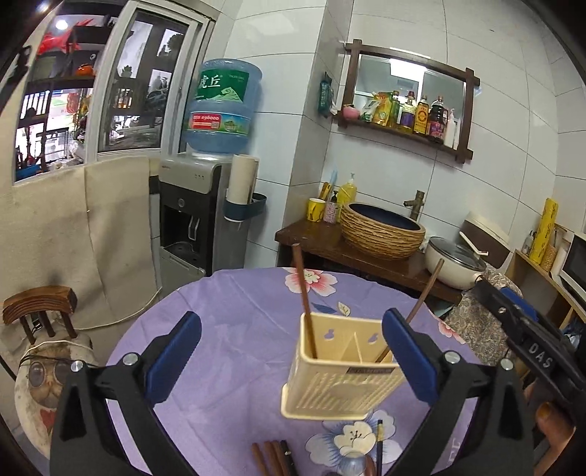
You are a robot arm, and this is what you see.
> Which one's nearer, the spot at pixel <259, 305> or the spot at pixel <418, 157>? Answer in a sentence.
The spot at pixel <259, 305> is closest.
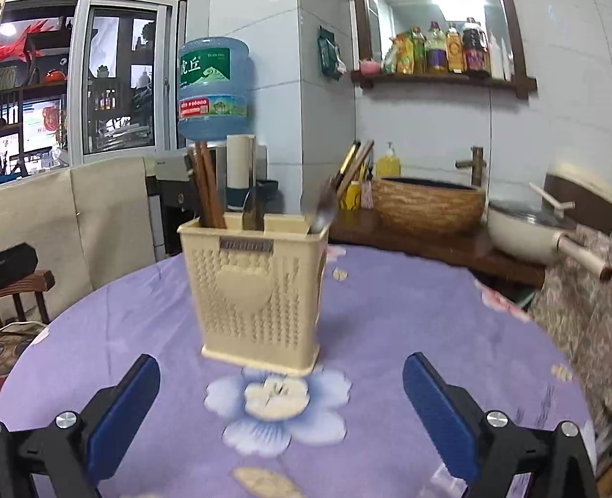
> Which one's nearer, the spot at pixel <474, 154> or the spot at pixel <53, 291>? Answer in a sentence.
The spot at pixel <53, 291> is closest.
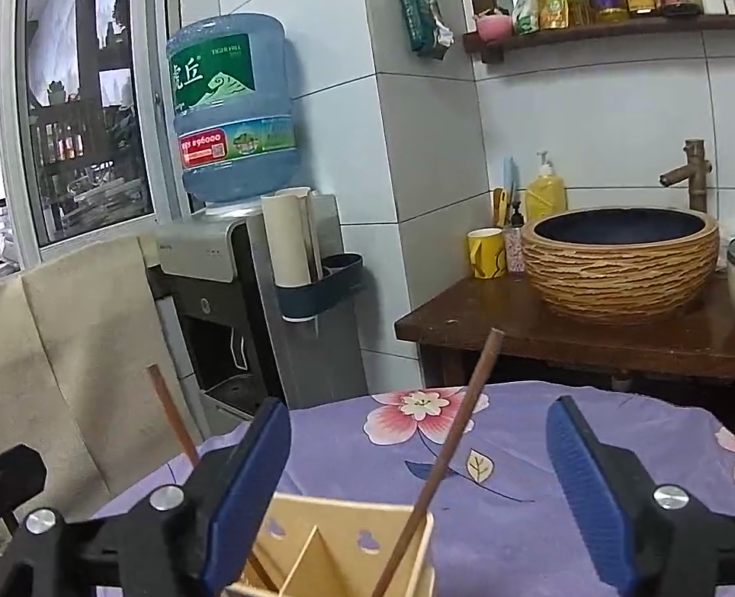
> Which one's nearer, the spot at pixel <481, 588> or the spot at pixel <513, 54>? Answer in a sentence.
The spot at pixel <481, 588> is closest.
